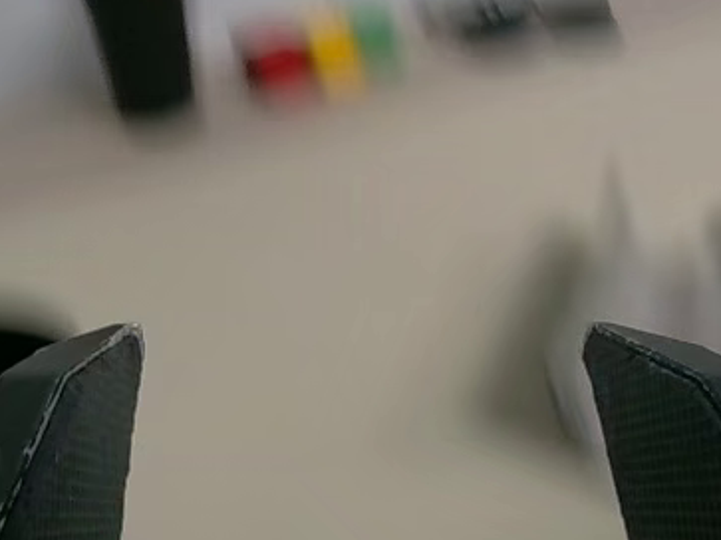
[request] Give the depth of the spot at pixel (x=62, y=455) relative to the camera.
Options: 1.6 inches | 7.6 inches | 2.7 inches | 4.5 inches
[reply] 2.7 inches
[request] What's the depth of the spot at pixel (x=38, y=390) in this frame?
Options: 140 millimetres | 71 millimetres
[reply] 71 millimetres
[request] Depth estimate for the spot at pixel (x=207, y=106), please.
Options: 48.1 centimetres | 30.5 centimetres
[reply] 48.1 centimetres
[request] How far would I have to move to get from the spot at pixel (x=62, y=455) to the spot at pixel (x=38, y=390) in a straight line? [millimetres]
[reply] 7 millimetres
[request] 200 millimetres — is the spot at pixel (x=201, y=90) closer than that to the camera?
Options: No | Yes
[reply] No
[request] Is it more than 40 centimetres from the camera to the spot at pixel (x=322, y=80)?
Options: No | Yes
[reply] Yes
